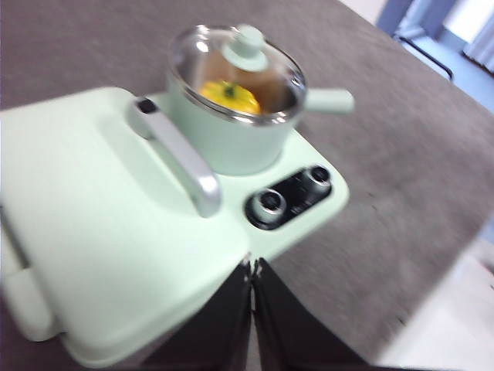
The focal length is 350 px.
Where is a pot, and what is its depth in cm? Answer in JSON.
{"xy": [239, 141], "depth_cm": 36.3}
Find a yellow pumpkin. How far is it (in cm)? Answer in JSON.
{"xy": [228, 94], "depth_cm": 40.2}
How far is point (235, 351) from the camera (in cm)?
8.7
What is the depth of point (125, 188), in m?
0.326
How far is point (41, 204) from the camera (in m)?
0.296
